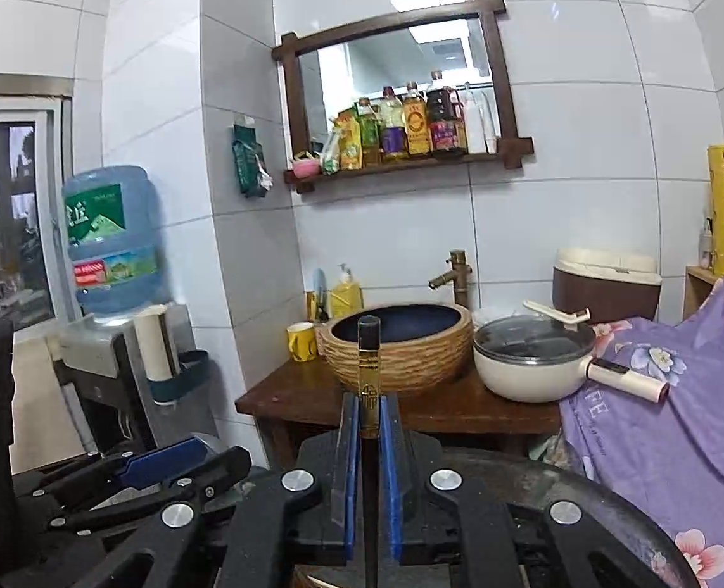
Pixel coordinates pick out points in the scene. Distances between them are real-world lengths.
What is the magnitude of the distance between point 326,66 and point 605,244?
1.055 meters

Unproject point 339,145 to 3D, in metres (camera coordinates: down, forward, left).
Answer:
(-0.444, 1.109, 0.069)

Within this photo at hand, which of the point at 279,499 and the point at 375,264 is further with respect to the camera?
the point at 375,264

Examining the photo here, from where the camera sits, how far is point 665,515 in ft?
1.397

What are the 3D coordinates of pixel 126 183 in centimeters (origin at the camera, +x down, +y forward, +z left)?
(-28.7, 84.7, 60.8)

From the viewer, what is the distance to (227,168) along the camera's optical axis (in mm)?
983

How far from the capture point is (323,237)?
50.75 inches

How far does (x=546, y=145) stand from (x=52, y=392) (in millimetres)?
1632

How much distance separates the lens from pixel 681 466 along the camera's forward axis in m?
0.465

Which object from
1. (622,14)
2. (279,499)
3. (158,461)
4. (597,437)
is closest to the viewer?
(279,499)

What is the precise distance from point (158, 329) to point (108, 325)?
0.605 feet

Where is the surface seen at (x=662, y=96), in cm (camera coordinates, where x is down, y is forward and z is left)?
(-60.6, 79.9, -90.4)

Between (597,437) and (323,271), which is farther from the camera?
(323,271)

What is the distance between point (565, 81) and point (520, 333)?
765 mm

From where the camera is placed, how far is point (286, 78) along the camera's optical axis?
3.841 feet

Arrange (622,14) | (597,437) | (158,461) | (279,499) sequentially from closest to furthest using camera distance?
(279,499) < (158,461) < (597,437) < (622,14)

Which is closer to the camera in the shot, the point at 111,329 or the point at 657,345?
the point at 657,345

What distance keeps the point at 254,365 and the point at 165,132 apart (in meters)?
0.720

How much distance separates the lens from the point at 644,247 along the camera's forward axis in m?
0.941

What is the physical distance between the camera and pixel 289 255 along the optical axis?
127.4 centimetres

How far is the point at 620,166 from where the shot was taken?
3.003ft

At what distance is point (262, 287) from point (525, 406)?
0.787 meters

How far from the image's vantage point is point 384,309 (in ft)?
3.791
